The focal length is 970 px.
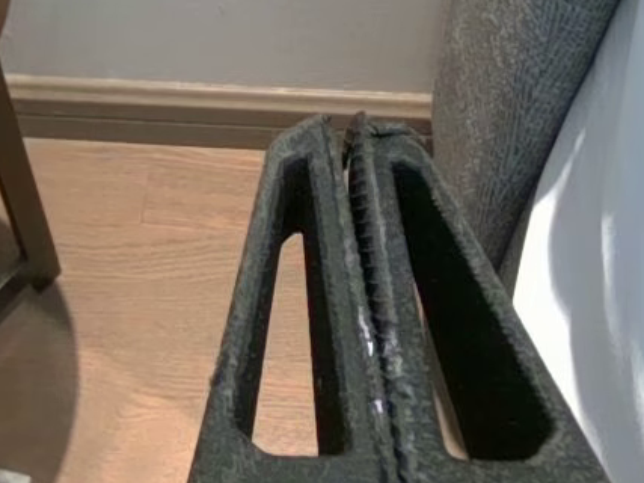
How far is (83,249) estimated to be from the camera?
34.47 inches

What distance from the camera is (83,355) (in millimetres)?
812

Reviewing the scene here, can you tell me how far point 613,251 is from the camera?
380mm

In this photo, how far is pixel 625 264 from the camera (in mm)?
369

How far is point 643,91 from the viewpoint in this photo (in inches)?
13.88

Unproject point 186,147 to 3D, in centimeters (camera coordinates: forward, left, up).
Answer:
(95.2, 13.6, 9.4)

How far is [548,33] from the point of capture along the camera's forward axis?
1.396 feet

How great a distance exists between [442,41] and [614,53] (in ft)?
1.168

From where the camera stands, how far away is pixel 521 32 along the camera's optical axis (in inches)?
17.73

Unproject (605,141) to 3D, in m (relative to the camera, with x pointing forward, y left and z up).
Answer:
(0.400, -0.112, 0.041)

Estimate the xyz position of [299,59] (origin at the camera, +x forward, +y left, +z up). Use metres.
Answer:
(0.848, 0.022, 0.160)

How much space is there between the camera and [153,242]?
0.883m

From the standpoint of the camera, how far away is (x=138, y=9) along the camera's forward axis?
81.3cm
